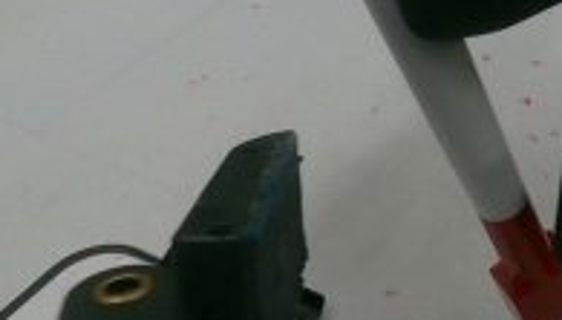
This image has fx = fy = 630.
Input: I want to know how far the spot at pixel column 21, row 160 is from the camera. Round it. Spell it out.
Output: ten inches
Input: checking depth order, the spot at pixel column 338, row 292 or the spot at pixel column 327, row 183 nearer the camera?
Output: the spot at pixel column 338, row 292
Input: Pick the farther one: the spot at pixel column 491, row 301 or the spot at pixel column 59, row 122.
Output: the spot at pixel column 59, row 122
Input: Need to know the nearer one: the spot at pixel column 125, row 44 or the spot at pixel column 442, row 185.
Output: the spot at pixel column 442, row 185
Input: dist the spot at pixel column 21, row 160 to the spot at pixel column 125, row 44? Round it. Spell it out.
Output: four inches
